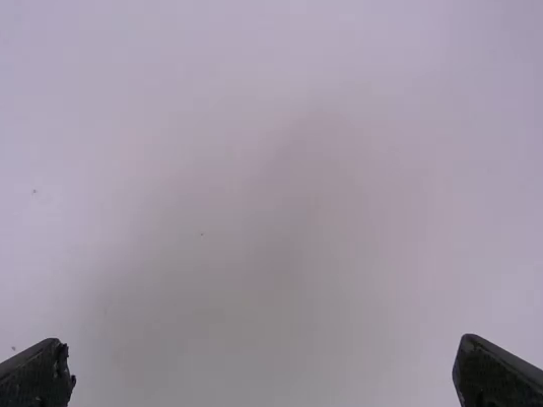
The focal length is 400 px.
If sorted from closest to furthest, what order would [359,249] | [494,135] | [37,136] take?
1. [37,136]
2. [359,249]
3. [494,135]

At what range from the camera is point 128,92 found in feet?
0.546

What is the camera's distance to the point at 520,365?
0.075 meters

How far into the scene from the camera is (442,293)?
19.9cm

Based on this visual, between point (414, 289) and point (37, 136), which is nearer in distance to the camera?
point (37, 136)

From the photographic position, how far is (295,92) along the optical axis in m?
0.185

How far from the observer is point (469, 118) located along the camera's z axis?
207mm

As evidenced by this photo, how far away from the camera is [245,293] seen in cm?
17.5

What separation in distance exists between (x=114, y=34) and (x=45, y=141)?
0.175 feet

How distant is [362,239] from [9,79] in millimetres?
165

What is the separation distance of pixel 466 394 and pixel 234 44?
0.515 ft

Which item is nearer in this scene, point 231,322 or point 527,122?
point 231,322

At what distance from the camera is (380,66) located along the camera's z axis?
0.643 feet

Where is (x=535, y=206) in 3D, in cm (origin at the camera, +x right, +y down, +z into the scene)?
(14.1, 0.2, 21.5)

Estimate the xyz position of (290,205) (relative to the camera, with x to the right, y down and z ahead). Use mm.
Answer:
(9, 1, 182)

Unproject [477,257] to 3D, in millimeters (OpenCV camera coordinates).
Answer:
(105, 28, 205)

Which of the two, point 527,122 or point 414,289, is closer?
point 414,289

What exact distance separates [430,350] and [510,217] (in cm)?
8.1

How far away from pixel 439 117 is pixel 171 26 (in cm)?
13.6

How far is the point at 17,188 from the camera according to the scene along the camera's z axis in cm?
15.5

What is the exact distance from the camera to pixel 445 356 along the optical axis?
0.198m

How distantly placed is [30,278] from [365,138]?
0.519ft

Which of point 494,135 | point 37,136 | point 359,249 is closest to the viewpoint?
point 37,136
